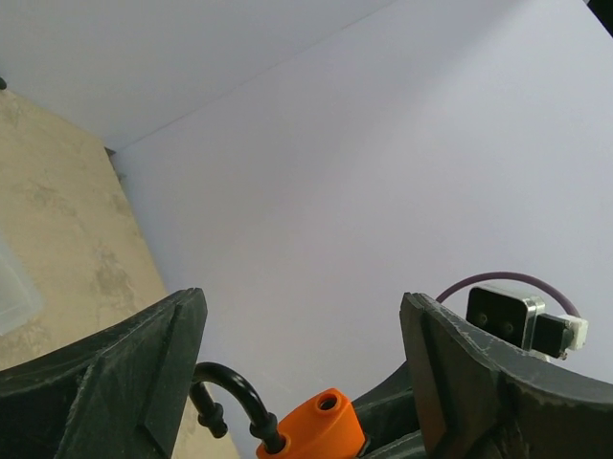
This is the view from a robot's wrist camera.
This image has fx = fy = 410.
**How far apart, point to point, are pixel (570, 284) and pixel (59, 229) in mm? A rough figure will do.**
784mm

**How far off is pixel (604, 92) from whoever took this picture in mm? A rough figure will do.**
713mm

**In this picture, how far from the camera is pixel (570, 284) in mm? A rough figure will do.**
676mm

